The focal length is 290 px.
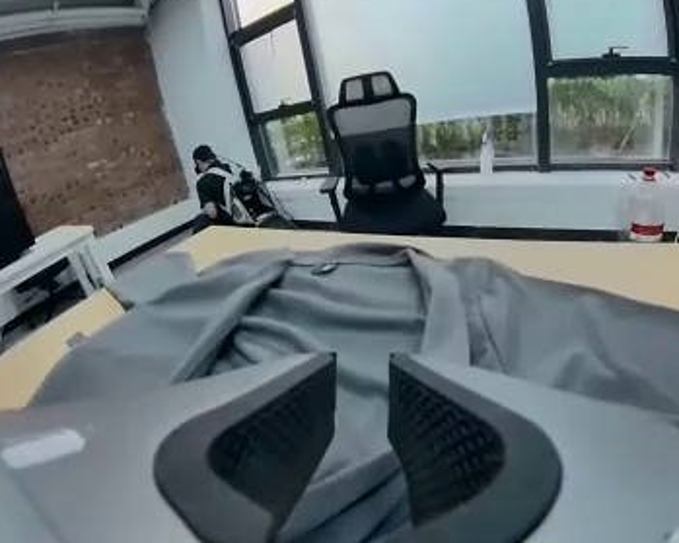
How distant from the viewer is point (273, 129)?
261.3 centimetres

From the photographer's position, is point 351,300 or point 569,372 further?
point 351,300

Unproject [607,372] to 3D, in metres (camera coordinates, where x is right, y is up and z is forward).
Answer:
(0.200, -0.088, 0.173)

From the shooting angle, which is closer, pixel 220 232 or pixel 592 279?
pixel 592 279

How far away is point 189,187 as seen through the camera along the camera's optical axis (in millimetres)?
3323

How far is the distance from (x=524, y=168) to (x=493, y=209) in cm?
38.2

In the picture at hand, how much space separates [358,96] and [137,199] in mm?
2727

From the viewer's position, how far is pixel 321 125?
87.94 inches

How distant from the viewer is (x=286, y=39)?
6.469 feet

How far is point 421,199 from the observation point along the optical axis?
1450 millimetres

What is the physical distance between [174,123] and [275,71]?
1505 millimetres

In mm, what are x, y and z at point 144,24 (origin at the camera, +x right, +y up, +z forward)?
(-2265, 2590, 2228)

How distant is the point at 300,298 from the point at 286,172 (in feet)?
8.944

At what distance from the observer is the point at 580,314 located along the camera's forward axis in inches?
9.04

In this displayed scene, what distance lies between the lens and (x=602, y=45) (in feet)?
3.199

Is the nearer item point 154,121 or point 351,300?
point 351,300

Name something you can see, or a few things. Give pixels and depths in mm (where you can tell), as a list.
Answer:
- red brick wall (26, 121)
- bottle (648, 205)
- black office chair (382, 160): 1550 mm

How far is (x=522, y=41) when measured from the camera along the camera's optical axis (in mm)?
1214
